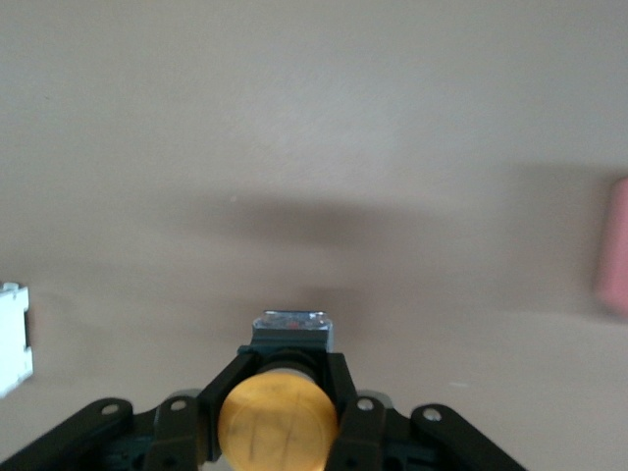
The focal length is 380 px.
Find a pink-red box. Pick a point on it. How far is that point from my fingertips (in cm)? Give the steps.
Where the fingertips would meet: pixel (291, 375), depth ≈ 16.4 cm
Pink-red box: pixel (612, 245), depth ≈ 27.7 cm
Forward = object depth - fingertip depth = 27.7 - 16.4 = 11.3 cm
Right of the fingertips ≈ 22.9 cm
Down from the fingertips ≈ -5.3 cm
Total distance = √(forward² + right² + down²) = √(11.3² + 22.9² + (-5.3)²) = 26.1 cm
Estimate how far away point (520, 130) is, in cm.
26.6
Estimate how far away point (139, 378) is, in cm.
31.2
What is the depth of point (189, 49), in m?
0.26
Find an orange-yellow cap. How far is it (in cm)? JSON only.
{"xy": [278, 422], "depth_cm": 11.8}
